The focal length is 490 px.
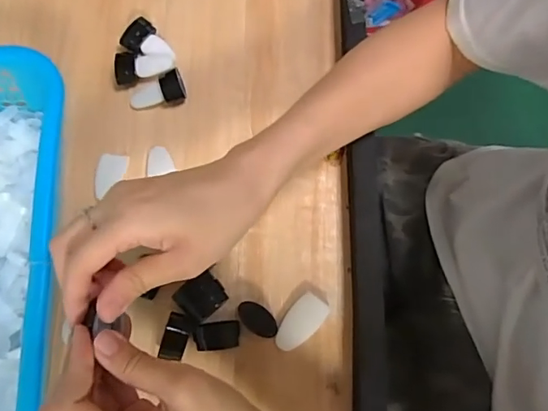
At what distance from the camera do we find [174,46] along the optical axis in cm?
44.4

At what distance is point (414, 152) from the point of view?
535 millimetres

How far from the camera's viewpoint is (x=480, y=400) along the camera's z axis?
0.430 m

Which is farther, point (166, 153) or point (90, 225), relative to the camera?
point (166, 153)

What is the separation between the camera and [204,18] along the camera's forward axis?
0.462m

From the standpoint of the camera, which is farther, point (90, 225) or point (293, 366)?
point (293, 366)

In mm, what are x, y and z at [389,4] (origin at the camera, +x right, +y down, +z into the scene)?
(224, -396, 968)

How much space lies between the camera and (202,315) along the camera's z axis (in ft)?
1.210

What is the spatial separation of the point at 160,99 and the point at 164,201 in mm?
191

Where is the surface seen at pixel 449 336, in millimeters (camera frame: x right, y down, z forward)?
(151, 114, 442)

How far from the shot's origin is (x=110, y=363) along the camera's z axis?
0.851 ft

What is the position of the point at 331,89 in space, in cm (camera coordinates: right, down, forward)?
(3.8, -7.9, 33.4)

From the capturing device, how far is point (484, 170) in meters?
0.463

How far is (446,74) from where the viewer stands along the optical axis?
14.66 inches

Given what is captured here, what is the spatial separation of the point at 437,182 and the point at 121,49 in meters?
0.322

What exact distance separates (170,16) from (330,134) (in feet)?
0.758

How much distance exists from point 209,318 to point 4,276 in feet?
0.535

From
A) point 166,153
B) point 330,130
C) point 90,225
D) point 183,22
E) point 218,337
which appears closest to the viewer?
point 90,225

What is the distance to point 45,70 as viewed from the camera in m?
0.362

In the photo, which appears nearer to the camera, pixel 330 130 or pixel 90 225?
pixel 90 225

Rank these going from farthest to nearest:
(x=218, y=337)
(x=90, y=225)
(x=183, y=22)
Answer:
(x=183, y=22) > (x=218, y=337) > (x=90, y=225)

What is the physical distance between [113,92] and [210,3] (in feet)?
0.429

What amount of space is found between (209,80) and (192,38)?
1.99 inches
